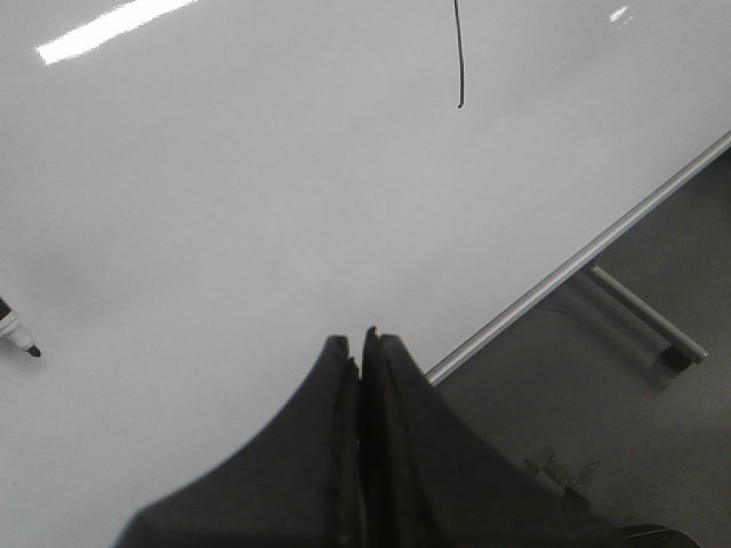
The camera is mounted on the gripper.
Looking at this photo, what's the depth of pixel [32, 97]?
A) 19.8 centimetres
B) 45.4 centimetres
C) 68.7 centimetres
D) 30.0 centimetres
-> D
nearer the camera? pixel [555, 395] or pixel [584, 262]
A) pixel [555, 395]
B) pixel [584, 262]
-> B
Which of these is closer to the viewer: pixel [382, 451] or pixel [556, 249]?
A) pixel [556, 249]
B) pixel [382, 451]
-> B
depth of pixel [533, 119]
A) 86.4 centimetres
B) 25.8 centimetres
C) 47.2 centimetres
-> C
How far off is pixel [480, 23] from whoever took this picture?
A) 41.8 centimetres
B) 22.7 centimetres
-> A
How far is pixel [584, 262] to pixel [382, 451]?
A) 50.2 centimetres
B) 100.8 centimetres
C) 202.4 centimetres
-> A
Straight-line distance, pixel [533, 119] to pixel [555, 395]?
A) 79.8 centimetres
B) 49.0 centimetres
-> A
